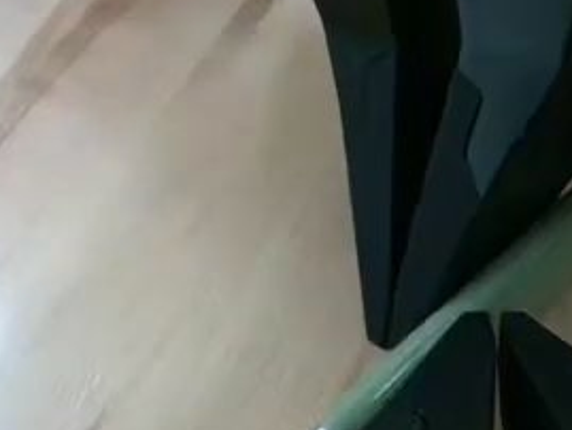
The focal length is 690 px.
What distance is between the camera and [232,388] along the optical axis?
0.13m

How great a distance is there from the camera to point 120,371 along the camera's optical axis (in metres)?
0.14

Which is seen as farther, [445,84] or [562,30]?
[445,84]

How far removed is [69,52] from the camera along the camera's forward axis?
0.19m

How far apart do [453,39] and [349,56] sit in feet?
0.06

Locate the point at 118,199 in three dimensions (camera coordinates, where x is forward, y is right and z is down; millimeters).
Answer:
(161, -35, -3)

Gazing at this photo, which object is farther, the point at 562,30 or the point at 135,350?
the point at 135,350

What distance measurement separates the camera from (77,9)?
8.04 inches

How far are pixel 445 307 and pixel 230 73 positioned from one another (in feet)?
0.31

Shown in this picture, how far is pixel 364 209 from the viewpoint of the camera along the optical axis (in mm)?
113

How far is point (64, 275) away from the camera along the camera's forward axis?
0.15 metres

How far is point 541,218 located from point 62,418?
92mm

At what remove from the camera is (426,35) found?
107 mm

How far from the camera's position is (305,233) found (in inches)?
5.57

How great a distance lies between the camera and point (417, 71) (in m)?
0.11

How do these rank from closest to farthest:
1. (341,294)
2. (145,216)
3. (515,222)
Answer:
1. (515,222)
2. (341,294)
3. (145,216)

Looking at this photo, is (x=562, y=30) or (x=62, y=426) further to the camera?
(x=62, y=426)

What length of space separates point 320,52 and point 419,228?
7.8 cm

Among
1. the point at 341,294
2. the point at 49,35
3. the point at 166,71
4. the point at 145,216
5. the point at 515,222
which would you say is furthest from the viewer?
the point at 49,35

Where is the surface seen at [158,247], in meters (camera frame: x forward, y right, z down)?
(0.150, -0.025, 0.007)

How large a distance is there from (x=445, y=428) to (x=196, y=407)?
7.1 centimetres

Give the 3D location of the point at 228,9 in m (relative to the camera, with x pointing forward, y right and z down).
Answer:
(0.188, -0.014, -0.054)

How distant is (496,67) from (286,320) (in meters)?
0.06
